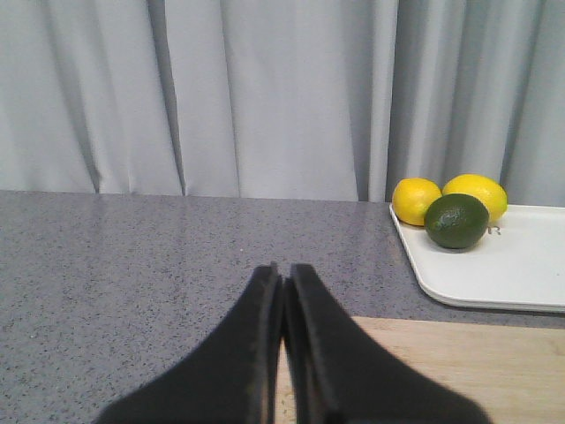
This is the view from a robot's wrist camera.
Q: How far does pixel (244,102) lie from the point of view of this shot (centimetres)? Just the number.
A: 65.6
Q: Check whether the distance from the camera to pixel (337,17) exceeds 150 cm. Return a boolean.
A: false
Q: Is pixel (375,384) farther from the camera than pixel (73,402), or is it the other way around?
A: pixel (73,402)
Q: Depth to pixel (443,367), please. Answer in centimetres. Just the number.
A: 32.0
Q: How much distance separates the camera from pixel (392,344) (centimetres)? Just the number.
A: 34.2
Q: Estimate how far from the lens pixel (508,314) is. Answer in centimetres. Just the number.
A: 41.0
